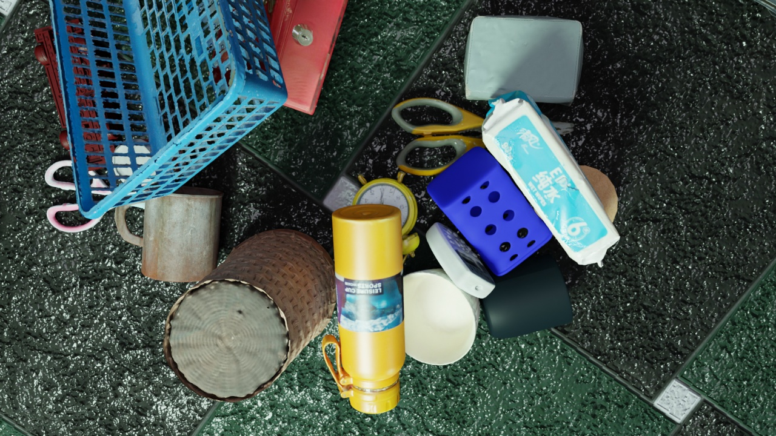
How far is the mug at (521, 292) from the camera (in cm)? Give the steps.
Edges: (483, 309), (567, 288)
Physical size across the view ≈ 10.5 cm
Apparent size = √((567 - 483)² + (309 - 288)²) = 87 px
Focal length ≈ 560 px
Depth = focal length × physical size / apparent size = 560 × 10.5 / 87 = 67.6 cm
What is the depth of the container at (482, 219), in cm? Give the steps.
Edges: (450, 165), (527, 259)
Physical size across the view ≈ 13.9 cm
Apparent size = √((527 - 450)² + (259 - 165)²) = 122 px
Depth = focal length × physical size / apparent size = 560 × 13.9 / 122 = 63.8 cm
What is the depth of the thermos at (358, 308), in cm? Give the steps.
Edges: (363, 204), (363, 413)
Physical size across the view ≈ 23.8 cm
Apparent size = 413 - 204 = 209 px
Depth = focal length × physical size / apparent size = 560 × 23.8 / 209 = 63.8 cm
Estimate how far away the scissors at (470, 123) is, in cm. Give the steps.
Edges: (398, 125), (572, 125)
Physical size across the view ≈ 21.1 cm
Apparent size = 572 - 398 = 174 px
Depth = focal length × physical size / apparent size = 560 × 21.1 / 174 = 67.9 cm
